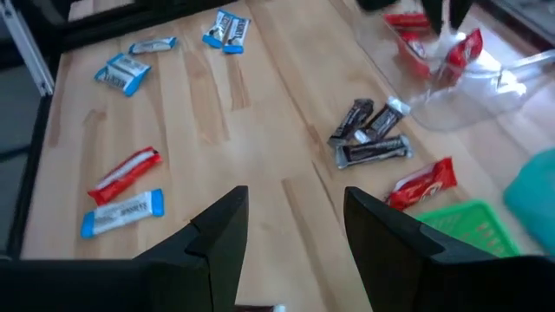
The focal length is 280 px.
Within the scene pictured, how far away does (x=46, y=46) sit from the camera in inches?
20.46

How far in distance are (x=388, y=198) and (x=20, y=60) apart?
0.692 meters

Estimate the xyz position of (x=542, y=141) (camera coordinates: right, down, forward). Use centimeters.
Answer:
(30.5, -1.4, 32.2)

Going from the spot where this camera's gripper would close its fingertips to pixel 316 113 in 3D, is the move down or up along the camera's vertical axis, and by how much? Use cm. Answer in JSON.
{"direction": "up", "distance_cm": 7.3}

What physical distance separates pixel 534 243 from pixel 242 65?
424 millimetres

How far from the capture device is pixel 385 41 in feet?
1.448

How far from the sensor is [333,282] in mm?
274

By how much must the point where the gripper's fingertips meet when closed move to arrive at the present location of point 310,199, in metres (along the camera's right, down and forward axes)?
(0.028, 0.033, 0.212)

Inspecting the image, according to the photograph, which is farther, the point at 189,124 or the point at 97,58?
the point at 97,58

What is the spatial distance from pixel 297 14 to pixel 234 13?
0.122 meters

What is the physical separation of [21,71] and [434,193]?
71.9 cm

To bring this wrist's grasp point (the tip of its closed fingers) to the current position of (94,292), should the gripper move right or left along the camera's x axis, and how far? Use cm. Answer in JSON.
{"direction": "left", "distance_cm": 3.3}

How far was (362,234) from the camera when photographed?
88 mm

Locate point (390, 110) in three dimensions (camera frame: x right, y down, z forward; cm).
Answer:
(14.6, -5.6, 36.4)

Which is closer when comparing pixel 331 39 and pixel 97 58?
pixel 331 39

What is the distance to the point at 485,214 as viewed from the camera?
23.8 cm

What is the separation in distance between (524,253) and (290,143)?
10.33 inches

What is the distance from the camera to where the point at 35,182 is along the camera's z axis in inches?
15.11

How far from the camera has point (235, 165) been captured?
1.173ft

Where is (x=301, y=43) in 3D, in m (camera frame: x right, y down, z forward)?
(0.040, -0.182, 0.465)

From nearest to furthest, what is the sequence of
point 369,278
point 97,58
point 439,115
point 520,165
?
point 369,278 → point 520,165 → point 439,115 → point 97,58

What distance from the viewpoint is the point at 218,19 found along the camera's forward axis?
19.79 inches

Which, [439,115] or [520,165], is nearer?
[520,165]

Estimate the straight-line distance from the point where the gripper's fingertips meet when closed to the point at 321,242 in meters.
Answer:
0.203

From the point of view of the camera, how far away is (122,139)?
0.406m

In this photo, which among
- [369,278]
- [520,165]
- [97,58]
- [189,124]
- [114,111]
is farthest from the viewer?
[97,58]

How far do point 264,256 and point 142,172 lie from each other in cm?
19.3
